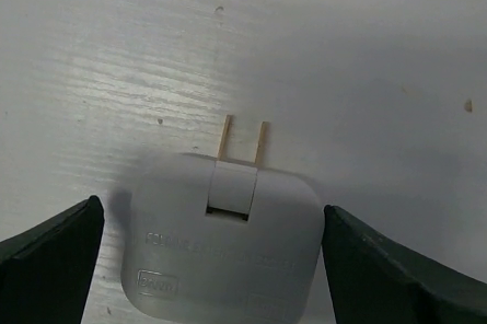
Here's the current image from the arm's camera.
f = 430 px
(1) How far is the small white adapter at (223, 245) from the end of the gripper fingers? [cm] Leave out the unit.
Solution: 1.3
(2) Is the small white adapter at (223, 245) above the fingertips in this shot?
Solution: no
